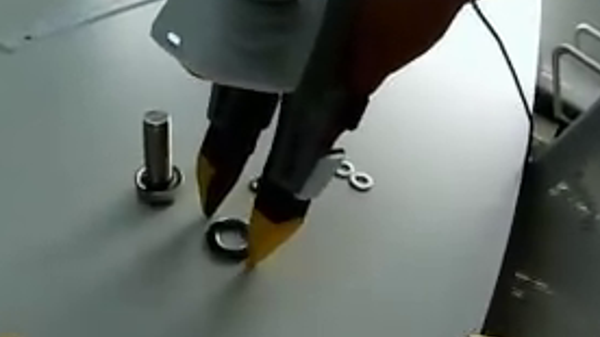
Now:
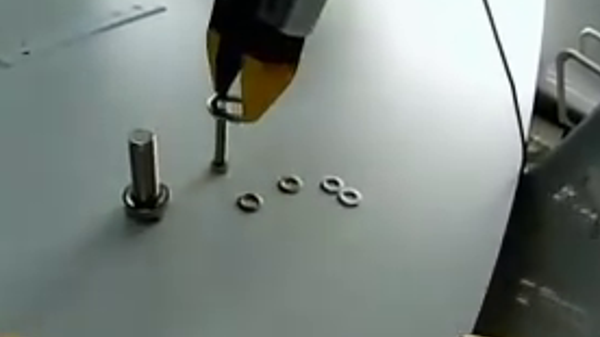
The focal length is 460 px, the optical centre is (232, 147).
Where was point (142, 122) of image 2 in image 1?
[153, 105]
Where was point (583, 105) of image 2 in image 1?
[579, 101]
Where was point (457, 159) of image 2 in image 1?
[464, 148]
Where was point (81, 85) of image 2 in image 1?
[84, 71]
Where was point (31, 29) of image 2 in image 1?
[31, 15]
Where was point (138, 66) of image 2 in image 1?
[142, 52]
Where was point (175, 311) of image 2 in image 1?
[189, 299]
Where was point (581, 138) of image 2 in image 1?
[586, 128]
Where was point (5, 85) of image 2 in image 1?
[6, 71]
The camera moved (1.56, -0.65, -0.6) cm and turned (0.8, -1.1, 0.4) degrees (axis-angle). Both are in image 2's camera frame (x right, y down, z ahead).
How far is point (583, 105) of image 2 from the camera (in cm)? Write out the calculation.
Match in image 1: (579, 101)
Lens distortion: too large to triangulate
Depth ≈ 123.5 cm
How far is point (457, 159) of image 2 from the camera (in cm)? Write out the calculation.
Match in image 1: (464, 148)
Lens distortion: too large to triangulate
Depth ≈ 42.6 cm
